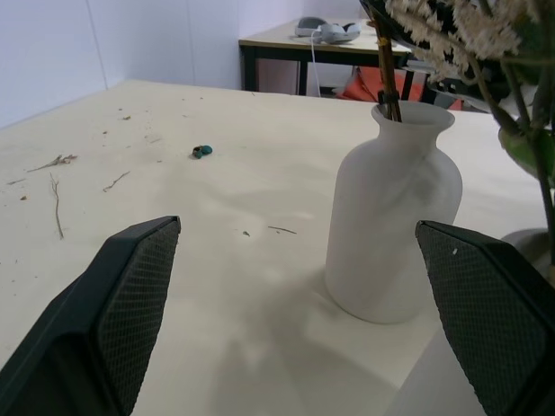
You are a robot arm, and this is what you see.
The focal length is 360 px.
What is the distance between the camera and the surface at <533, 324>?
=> Around 2.4 inches
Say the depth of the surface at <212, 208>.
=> Around 14.9 inches
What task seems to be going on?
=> Possibly arranging or clearing up dried flowers
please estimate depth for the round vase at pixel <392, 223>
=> Around 8.4 inches
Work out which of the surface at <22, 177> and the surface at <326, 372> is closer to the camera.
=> The surface at <326, 372>
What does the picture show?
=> Two dark gripper fingers frame a pale tabletop with a white vase holding stems, more plants at the right, scattered plant debris, a small teal object, and another table in the background.
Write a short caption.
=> A gripper reaches over a pale table with white vases and scattered plant bits.
